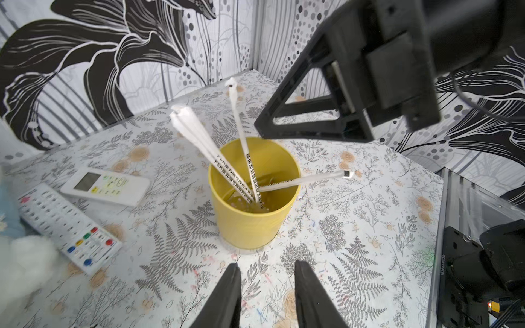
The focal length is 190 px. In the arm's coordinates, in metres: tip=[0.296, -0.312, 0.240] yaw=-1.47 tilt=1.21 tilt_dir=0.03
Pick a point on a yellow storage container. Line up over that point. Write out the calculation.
Yellow storage container: at (250, 224)
Going straight down, the gripper lands at: (240, 316)
Gap right in the image ≈ -0.002 m
Gap up in the image ≈ 0.068 m
Image right, in the arm's axes = (cos(yaw), sin(yaw)) = (cos(-1.47), sin(-1.47)) = (0.101, -0.995)
Image up, in the arm's axes = (-sin(yaw), cos(yaw)) = (0.995, 0.101)
Move = gap right × image right + gap up × image up = -0.002 × (0.101, -0.995) + 0.068 × (0.995, 0.101) = (0.067, 0.009) m
Target = tip + move = (0.296, -0.312) + (0.067, 0.009) = (0.363, -0.303) m
Length of the move = √(0.067² + 0.009²) = 0.068 m
Lined up already (within 0.02 m)? 0.068 ≥ 0.02, so no
